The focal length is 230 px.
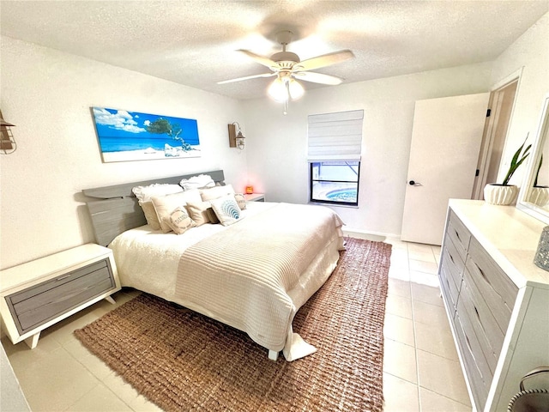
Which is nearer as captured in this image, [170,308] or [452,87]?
[170,308]

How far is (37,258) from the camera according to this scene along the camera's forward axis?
2021 millimetres

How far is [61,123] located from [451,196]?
449cm

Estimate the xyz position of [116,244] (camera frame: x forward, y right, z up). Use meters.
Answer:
(2.34, -1.64, -0.40)

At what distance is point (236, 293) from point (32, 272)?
167 centimetres

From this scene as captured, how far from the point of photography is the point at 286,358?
1.58 meters

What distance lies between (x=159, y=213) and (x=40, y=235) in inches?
38.4

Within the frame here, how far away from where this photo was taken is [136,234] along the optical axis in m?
2.35

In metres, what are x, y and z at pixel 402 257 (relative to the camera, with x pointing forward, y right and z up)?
(2.94, 1.67, -0.68)

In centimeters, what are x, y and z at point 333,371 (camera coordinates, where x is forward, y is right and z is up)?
(150, 39, -110)

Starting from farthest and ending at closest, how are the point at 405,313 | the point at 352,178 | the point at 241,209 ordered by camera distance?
the point at 352,178 > the point at 241,209 > the point at 405,313

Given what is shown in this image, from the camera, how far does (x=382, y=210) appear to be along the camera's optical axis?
3617mm

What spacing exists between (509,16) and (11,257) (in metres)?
4.37

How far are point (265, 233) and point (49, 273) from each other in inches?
69.5

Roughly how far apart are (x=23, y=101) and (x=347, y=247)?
3.74m

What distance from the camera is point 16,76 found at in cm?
183

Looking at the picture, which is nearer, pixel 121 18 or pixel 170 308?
pixel 121 18

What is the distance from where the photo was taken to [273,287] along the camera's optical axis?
1.52 meters

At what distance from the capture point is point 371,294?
2232 millimetres

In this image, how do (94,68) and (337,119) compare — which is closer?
(94,68)

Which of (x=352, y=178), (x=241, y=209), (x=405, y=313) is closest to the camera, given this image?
(x=405, y=313)

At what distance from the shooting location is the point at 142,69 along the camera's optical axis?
257 cm

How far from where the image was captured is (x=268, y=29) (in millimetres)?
1807
